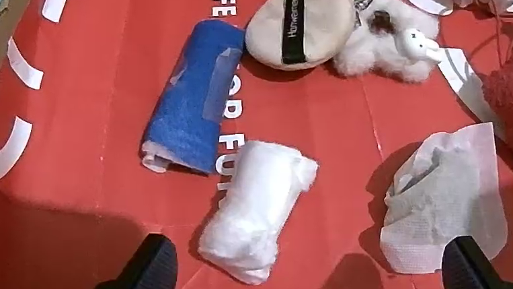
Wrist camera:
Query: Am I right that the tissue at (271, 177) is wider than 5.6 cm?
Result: no
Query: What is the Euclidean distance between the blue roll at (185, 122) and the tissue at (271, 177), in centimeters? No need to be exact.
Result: 4
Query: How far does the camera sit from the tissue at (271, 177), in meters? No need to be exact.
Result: 0.14
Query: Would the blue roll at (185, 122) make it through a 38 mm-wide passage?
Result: yes
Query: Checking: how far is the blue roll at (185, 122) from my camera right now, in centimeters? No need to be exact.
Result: 16
